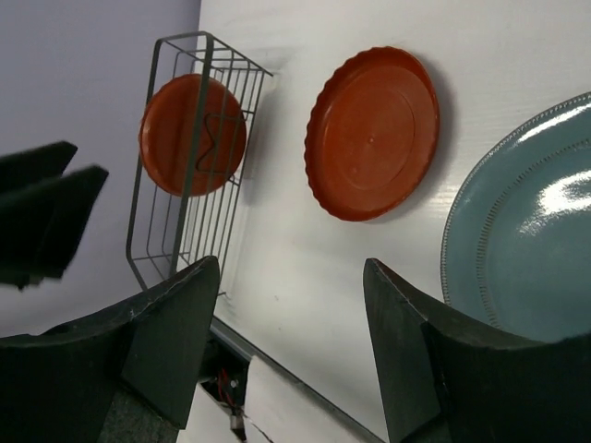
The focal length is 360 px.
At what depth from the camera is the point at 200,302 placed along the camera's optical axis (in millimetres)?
123

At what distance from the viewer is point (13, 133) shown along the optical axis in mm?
642

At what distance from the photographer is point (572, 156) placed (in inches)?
8.91

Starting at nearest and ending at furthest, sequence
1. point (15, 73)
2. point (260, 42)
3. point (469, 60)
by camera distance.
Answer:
1. point (469, 60)
2. point (260, 42)
3. point (15, 73)

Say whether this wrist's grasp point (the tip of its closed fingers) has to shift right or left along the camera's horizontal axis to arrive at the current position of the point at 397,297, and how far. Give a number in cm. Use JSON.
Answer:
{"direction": "right", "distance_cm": 3.1}

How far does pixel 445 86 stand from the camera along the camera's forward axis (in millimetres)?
311

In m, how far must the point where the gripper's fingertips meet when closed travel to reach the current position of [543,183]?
0.195

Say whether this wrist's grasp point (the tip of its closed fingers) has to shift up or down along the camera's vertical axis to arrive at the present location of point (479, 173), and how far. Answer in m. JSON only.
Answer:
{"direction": "up", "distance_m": 0.053}

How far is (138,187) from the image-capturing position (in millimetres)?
780

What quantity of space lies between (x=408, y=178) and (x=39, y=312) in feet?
2.431

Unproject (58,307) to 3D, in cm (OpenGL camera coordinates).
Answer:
(-48.7, -17.7, -71.2)

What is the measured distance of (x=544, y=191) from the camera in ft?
0.793

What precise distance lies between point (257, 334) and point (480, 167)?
0.389m

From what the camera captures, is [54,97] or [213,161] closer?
[213,161]

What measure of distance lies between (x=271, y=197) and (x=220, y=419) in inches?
15.42

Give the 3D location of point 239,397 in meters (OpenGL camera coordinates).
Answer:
(-0.098, -0.272, -0.550)

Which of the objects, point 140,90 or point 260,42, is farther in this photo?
point 140,90

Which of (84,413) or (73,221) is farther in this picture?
(73,221)

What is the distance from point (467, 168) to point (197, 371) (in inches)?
10.12

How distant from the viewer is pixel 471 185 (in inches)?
10.66

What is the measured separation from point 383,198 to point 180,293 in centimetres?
27.7

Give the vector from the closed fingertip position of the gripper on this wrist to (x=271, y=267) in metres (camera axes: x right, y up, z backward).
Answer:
(-0.038, -0.048, -0.356)

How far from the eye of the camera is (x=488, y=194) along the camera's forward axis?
0.863ft

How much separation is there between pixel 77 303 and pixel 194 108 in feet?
1.714

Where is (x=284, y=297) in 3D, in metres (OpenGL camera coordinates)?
(-0.025, -0.104, -0.480)

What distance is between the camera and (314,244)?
0.438 m

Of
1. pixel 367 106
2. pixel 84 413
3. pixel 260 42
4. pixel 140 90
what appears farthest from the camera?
pixel 140 90
